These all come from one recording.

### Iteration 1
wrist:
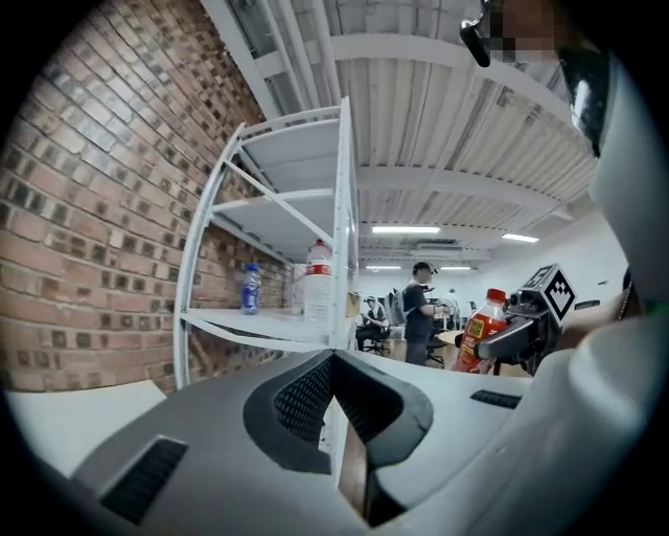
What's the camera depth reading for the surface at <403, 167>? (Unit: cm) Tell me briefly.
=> The surface at <403, 167> sits about 196.3 centimeters away.
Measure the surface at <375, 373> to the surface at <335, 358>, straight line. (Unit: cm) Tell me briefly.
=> Best guess: 3.4 centimeters.
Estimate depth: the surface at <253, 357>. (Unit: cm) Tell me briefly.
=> Roughly 88.8 centimeters.

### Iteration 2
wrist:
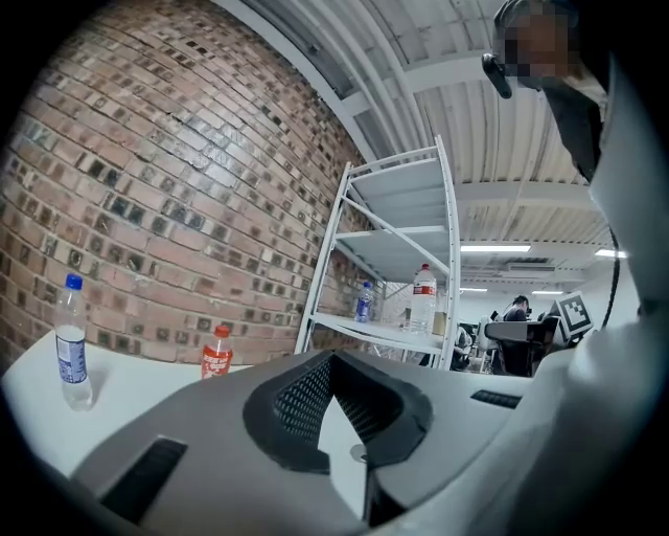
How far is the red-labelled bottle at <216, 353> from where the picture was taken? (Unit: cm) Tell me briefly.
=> The camera is 24.6 centimeters from the red-labelled bottle at <216, 353>.
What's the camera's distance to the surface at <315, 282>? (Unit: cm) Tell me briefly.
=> Maybe 75.5 centimeters.
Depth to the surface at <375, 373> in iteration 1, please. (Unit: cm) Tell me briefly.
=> It's 6.9 centimeters away.
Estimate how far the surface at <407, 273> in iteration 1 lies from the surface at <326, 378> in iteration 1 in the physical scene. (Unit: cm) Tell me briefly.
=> About 548.2 centimeters, straight-line.
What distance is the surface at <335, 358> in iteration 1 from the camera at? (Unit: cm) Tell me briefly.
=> 9.6 centimeters or so.
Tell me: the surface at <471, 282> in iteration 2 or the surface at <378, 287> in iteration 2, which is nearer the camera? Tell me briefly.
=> The surface at <378, 287> in iteration 2.
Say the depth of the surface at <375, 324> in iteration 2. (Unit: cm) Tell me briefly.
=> The surface at <375, 324> in iteration 2 sits about 75.9 centimeters away.
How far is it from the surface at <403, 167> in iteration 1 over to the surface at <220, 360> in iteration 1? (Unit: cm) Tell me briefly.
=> Estimated: 280.7 centimeters.
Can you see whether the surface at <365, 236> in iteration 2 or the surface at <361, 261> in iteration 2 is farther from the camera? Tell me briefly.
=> My answer is the surface at <361, 261> in iteration 2.
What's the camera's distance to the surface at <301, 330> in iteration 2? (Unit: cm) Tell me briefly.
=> Its depth is about 69.5 centimeters.
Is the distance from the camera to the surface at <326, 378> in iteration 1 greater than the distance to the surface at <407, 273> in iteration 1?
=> no
